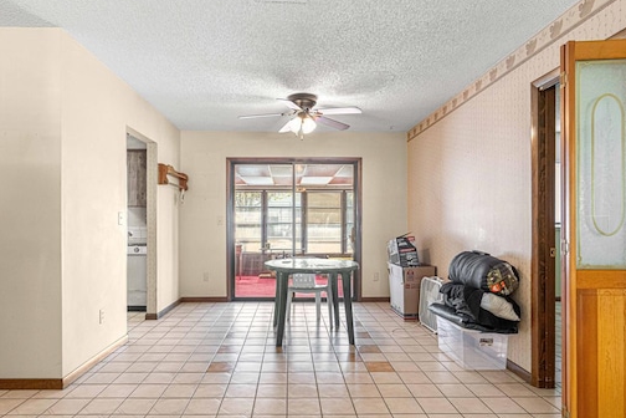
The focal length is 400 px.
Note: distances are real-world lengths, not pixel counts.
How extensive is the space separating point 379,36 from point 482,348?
2.63 meters

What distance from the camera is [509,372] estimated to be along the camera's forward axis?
127 inches

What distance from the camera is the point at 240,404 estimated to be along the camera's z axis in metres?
2.51

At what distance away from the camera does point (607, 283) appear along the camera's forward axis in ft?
6.83

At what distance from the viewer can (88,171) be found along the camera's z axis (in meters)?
3.15

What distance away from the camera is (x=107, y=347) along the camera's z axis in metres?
3.40

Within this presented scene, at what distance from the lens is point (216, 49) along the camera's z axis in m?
3.14

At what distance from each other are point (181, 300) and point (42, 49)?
391cm

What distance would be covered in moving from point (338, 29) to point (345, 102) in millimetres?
1704

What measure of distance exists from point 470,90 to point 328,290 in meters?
2.46

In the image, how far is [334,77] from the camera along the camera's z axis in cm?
380

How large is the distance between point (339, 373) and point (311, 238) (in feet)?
10.9

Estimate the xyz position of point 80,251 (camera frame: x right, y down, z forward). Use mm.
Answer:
(-1798, 331, 2990)

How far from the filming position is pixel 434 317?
4374 mm

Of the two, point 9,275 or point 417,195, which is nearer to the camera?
point 9,275

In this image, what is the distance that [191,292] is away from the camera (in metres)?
5.84

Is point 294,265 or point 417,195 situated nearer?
point 294,265

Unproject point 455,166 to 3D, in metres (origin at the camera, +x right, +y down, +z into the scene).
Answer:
(1.53, -0.46, 4.41)

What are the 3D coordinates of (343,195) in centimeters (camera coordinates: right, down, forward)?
(47, -20, 632)

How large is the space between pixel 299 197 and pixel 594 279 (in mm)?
4465

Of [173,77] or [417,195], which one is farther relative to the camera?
[417,195]

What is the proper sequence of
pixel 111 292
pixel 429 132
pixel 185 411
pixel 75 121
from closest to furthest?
pixel 185 411 < pixel 75 121 < pixel 111 292 < pixel 429 132

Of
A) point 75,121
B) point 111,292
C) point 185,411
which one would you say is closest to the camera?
point 185,411
